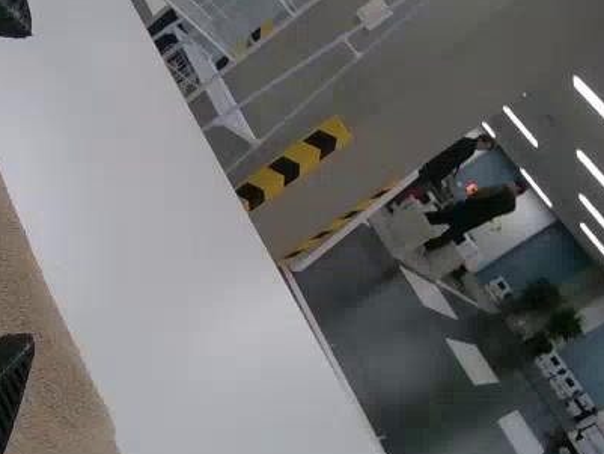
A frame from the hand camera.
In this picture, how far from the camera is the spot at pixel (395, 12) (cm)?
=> 239.5 cm, roughly.
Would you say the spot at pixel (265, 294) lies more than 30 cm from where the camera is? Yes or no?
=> Yes
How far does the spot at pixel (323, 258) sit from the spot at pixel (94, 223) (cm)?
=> Somewhere around 391.4 cm.
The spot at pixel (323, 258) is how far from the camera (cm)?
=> 428.8 cm or so.
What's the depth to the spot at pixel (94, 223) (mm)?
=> It's roughly 391 mm from the lens.
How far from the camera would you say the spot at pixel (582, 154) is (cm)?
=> 727.3 cm, roughly.
